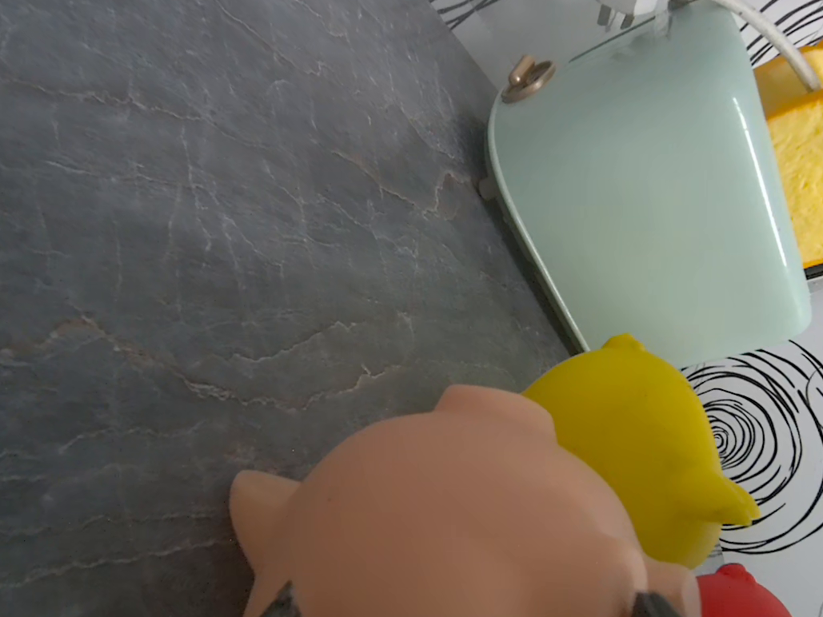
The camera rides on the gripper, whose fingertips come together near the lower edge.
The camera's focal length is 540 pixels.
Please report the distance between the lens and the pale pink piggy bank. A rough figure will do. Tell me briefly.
Looks like 10 cm.
